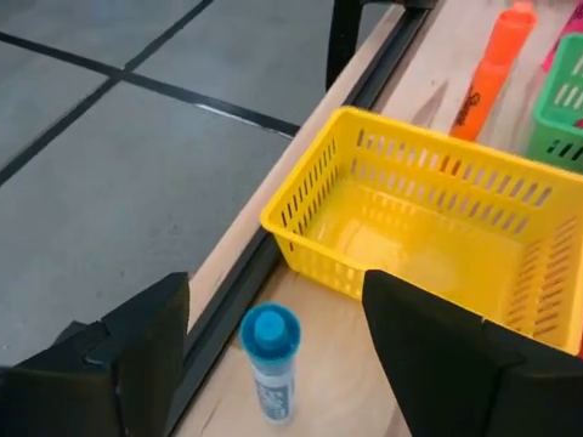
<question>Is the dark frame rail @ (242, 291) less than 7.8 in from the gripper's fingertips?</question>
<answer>Yes</answer>
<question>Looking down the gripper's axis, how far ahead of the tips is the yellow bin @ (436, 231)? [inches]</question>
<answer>5.8 in</answer>
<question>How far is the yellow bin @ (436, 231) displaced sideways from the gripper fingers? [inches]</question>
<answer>Right: 4.6 in</answer>
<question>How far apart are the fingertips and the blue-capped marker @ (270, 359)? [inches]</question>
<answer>0.9 in</answer>
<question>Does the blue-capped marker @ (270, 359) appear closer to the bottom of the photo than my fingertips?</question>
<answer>Yes</answer>
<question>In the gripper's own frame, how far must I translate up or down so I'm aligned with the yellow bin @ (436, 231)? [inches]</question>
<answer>Down: 1.6 in</answer>
